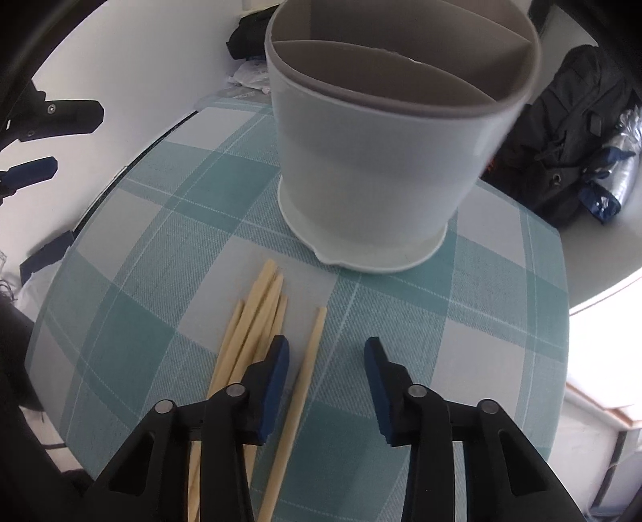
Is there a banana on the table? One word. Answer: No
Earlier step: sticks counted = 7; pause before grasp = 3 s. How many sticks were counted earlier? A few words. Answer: 7 sticks
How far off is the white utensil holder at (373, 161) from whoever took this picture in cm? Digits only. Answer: 8.5
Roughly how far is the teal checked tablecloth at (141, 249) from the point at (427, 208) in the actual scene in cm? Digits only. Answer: 18.7
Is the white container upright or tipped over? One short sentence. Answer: The white container is upright.
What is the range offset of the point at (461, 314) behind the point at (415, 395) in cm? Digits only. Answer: 7.2
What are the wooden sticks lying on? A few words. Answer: The checked tablecloth
